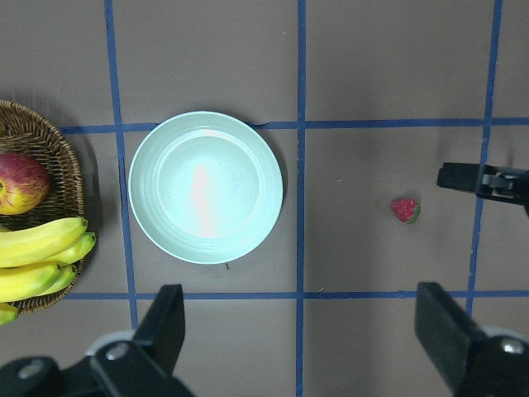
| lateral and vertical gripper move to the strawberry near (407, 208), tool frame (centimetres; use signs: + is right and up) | (15.3, -4.4) |
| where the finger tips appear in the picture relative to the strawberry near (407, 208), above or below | below |
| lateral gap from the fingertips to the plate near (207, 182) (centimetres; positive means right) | -10.4 |
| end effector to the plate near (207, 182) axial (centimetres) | 35.3 |
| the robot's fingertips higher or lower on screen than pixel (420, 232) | lower |
